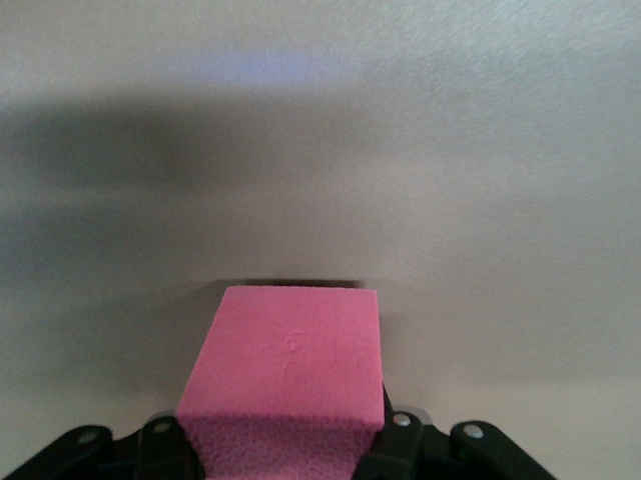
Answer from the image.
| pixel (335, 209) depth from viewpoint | 6 in. |
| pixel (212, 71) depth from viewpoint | 5 in. |
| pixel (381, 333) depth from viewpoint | 7 in. |
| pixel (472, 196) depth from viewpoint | 6 in. |
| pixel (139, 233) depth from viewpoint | 6 in. |
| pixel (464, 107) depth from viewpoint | 5 in. |
